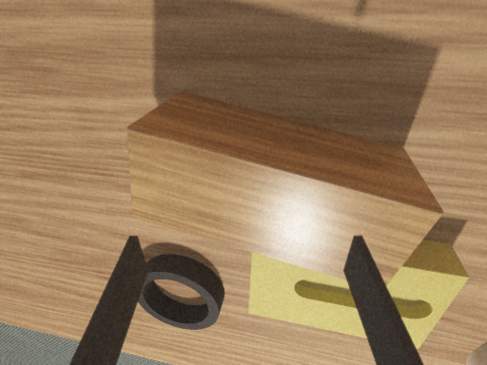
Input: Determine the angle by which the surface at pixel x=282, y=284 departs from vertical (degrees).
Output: 90°
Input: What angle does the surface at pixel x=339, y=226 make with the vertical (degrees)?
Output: 90°
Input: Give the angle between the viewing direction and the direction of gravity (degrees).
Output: 35°
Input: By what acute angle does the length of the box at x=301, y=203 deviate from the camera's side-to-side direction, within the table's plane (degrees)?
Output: 11°
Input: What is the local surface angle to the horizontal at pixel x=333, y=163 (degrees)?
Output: 90°
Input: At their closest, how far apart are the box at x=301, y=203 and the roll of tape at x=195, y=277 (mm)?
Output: 112 mm
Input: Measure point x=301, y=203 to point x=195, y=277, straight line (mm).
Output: 180 mm
